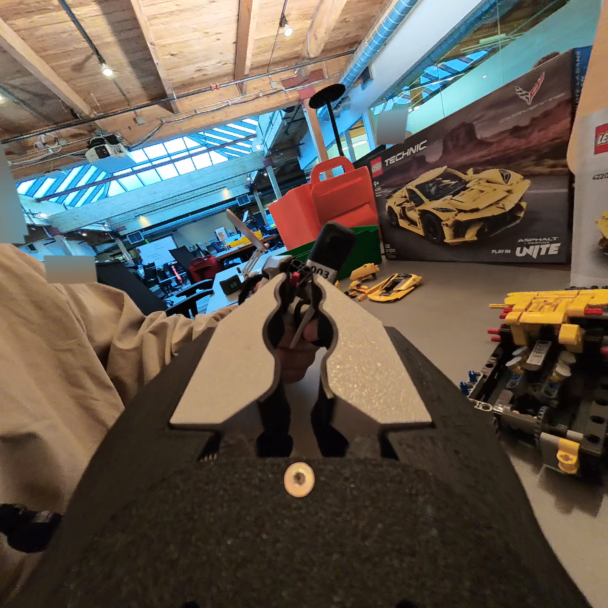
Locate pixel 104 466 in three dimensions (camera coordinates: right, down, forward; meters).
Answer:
(-0.043, 0.035, 0.055)

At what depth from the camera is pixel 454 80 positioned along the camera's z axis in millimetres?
3838

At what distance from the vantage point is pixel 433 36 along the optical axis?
11.665 ft

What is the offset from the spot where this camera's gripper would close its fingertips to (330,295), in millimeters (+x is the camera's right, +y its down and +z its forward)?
(13, 11, -39)

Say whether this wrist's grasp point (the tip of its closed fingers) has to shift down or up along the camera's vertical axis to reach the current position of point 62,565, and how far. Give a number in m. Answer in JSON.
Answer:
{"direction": "down", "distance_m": 0.059}

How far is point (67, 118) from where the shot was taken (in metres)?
3.81

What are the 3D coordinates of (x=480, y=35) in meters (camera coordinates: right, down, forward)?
(2.372, -3.606, 3.427)

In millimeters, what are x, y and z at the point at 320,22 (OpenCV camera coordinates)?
(238, -4107, 3728)

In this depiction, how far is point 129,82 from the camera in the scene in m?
3.67

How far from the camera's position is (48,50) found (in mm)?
2836

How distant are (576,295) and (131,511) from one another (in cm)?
29.5

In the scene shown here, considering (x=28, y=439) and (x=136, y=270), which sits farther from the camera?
(x=136, y=270)

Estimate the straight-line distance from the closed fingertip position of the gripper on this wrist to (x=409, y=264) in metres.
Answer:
0.54

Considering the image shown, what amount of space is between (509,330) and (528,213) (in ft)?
0.94

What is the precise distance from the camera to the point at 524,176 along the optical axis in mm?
375

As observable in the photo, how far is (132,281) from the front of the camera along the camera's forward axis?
4.460 ft

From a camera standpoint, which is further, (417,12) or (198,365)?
(417,12)

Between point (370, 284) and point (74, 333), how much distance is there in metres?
0.51

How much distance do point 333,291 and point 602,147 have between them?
342 mm

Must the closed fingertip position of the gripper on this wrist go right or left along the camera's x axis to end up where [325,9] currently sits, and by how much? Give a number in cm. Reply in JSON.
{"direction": "right", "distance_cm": 30.3}

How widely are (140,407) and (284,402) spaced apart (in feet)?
0.84

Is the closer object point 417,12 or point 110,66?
point 110,66

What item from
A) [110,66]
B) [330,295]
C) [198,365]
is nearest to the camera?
[198,365]

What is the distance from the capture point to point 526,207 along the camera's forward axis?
1.267 ft

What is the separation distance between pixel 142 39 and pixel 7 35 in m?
1.29

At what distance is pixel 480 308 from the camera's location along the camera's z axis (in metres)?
0.35

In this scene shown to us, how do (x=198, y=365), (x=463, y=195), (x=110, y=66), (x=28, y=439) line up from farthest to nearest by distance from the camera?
(x=110, y=66)
(x=463, y=195)
(x=28, y=439)
(x=198, y=365)
